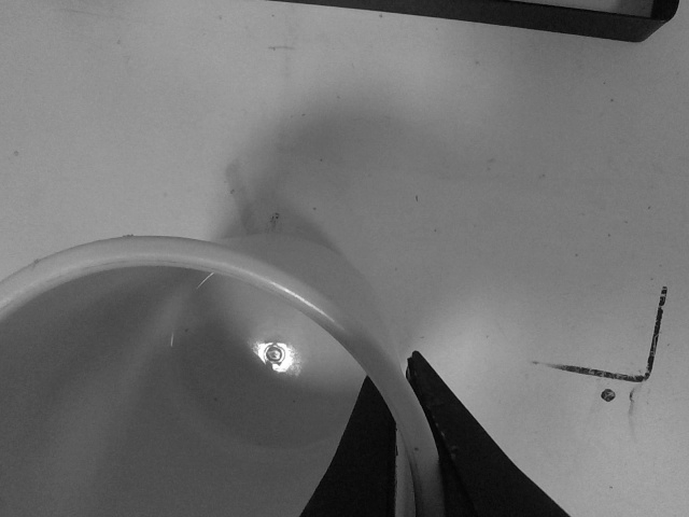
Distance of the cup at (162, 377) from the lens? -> about 14.5 cm
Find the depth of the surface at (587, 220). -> about 15.6 cm
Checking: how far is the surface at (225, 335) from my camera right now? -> about 15.6 cm
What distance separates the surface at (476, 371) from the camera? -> about 16.1 cm
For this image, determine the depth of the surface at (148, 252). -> about 6.7 cm
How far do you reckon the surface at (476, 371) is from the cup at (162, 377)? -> about 11.2 cm
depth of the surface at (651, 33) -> about 15.2 cm
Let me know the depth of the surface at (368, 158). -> about 16.2 cm
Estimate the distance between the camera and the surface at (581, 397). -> about 15.8 cm
